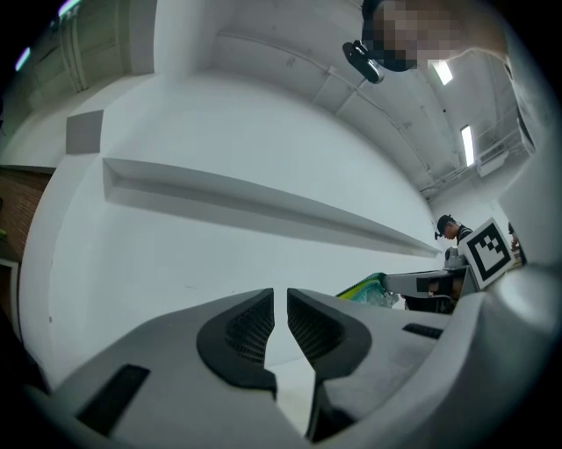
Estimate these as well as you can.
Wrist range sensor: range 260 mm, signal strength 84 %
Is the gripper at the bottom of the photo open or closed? Nearly closed
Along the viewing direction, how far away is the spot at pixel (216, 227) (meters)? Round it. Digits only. 0.57
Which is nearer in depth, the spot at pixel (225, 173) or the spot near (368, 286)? spot near (368, 286)
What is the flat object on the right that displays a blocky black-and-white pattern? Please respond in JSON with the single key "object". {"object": "fiducial marker"}
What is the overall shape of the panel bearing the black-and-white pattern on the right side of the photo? Roughly square
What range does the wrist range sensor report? 260 mm
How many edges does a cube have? A cube has twelve edges.
